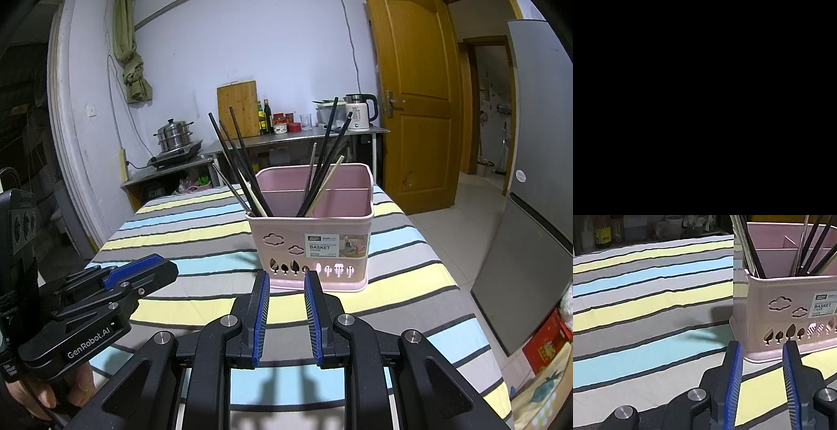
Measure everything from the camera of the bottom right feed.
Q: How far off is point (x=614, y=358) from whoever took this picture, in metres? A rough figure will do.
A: Maybe 0.29 m.
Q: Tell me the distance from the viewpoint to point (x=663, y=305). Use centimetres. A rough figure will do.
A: Roughly 37 cm.
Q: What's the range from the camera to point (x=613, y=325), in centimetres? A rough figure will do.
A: 34 cm.
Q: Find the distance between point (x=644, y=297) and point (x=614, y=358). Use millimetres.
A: About 134 mm apart.
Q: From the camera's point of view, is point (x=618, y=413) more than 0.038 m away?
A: yes
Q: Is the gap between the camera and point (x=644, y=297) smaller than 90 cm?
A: yes
